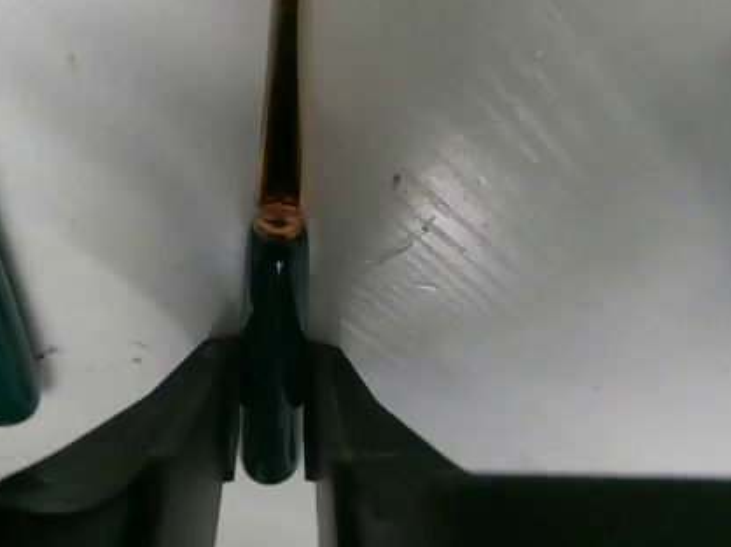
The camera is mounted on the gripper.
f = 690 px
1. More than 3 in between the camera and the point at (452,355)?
Yep.
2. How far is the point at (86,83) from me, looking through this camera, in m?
0.100 m.
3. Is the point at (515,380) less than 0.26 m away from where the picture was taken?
Yep.
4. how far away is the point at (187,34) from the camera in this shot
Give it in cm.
9.6 cm.
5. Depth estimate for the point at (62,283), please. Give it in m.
0.130 m.
